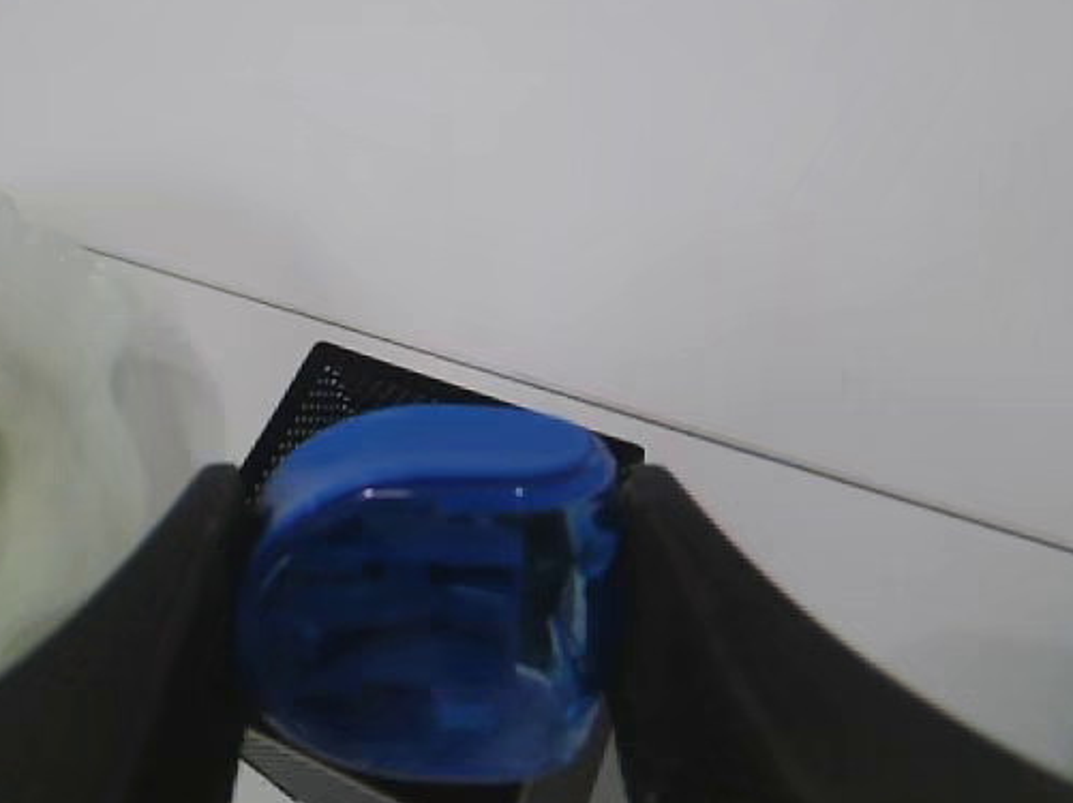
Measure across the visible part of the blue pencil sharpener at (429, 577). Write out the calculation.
Physical size ≈ 3.8 cm
Endpoints: (418, 777), (439, 405)
Size in the image = sqrt((439 - 418)^2 + (777 - 405)^2) = 373 px
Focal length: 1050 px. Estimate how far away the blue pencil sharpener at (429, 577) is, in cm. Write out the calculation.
Distance = focal length * physical size / size in the image = 1050 * 3.8 / 373 = 10.7 cm
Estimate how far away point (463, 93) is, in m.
0.416
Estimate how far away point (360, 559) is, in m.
0.102
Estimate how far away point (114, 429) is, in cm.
28.6
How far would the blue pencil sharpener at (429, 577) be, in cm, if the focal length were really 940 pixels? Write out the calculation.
Distance = focal length * physical size / size in the image = 940 * 3.8 / 373 = 9.6 cm
